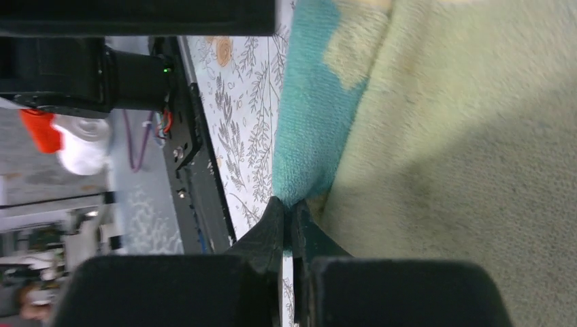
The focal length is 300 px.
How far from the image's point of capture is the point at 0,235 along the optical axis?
1900mm

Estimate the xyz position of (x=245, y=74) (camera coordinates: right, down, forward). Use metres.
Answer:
(-0.037, -0.076, 0.242)

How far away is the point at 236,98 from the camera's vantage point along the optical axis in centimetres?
25.5

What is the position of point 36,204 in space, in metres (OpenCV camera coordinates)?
(-1.476, 0.213, 1.691)

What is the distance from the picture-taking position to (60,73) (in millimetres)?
254

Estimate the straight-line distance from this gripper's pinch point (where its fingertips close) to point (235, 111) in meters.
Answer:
0.135

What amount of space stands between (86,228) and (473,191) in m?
1.033

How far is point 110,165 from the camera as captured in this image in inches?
28.11

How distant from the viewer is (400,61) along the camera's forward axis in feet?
0.395

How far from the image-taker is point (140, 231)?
1.718 feet

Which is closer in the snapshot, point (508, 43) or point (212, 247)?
point (508, 43)

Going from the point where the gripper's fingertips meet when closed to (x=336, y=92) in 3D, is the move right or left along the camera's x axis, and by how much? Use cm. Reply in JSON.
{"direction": "right", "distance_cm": 2.0}

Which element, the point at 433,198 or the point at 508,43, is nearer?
the point at 508,43

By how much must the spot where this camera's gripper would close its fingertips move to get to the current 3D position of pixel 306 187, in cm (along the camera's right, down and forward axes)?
(0.8, -0.8, -1.4)

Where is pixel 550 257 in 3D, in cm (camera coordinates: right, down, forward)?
(8.1, 2.8, 9.1)

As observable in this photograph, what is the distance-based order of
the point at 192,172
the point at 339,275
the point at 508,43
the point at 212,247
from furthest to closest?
1. the point at 192,172
2. the point at 212,247
3. the point at 508,43
4. the point at 339,275

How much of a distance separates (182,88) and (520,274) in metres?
0.324

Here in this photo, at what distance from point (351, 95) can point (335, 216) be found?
0.061 meters

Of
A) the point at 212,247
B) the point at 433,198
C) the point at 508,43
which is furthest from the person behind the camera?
the point at 212,247

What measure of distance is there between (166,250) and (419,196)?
15.20 inches

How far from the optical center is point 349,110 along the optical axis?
0.132 meters

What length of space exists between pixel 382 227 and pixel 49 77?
29.3cm

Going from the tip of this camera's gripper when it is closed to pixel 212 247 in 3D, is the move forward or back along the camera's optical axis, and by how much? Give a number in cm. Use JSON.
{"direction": "forward", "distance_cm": 15.7}

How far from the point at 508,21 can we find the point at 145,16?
11.5cm

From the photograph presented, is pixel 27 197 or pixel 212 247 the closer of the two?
pixel 212 247

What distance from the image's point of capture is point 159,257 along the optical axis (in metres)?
0.034

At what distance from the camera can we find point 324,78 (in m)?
0.125
